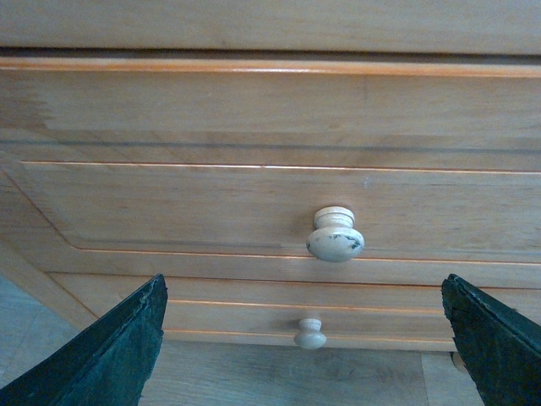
How far is the drawer seen at x=442, y=27 in front of your fingers, counting only the direction they point, in mm? Answer: 26 mm
lateral delta fingertips to the drawer seen at x=442, y=27
Give it in mm. Answer: right by 38 mm
In the gripper's frame, what's the up/down move from the current aim to the drawer seen at x=442, y=27, in mm? Answer: up by 67 mm
